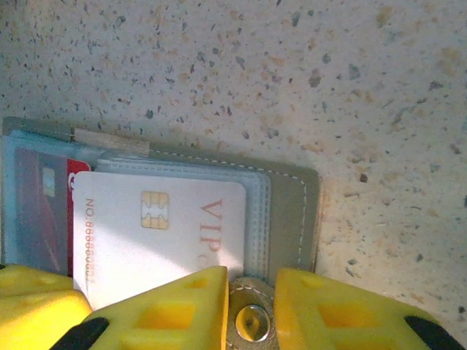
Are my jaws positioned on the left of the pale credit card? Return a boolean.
false
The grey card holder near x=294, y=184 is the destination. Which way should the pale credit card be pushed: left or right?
right
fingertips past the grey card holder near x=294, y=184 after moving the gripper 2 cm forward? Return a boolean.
true
